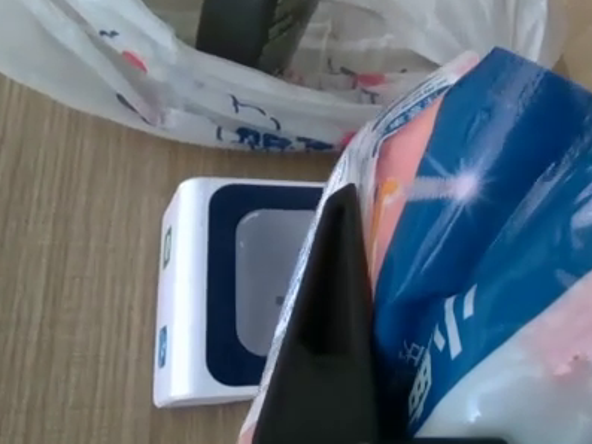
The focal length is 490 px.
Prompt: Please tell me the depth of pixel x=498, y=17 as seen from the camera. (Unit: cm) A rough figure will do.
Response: It's 29 cm away.

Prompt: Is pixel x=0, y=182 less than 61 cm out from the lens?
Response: Yes.

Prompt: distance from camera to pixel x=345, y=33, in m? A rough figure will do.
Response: It's 0.34 m away.

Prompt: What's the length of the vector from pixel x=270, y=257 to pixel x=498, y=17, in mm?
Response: Just about 209 mm.

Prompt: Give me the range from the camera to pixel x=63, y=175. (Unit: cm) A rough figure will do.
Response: 26 cm from the camera.

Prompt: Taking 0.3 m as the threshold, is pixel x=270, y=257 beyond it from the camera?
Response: No.

